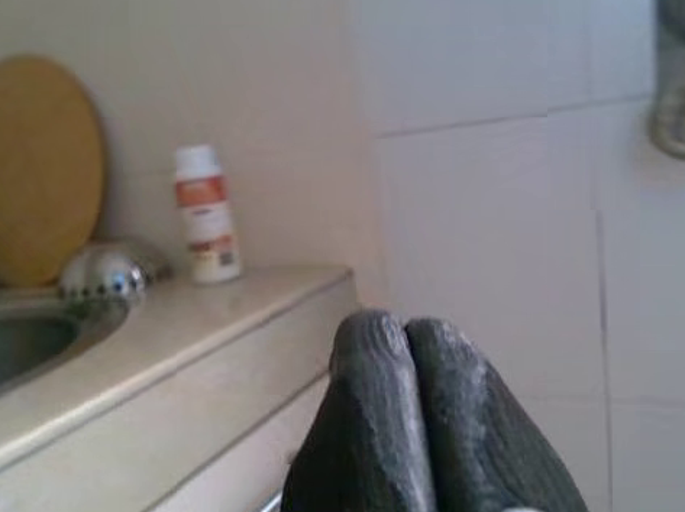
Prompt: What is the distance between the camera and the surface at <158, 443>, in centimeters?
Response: 35.0 centimeters.

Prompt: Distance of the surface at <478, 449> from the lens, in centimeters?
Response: 6.1 centimeters.

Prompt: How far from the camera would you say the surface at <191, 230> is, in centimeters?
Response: 57.0 centimeters.

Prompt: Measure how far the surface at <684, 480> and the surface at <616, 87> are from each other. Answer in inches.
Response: 11.8 inches.

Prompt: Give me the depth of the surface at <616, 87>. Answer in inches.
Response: 15.7 inches.

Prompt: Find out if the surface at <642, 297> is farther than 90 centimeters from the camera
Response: No.

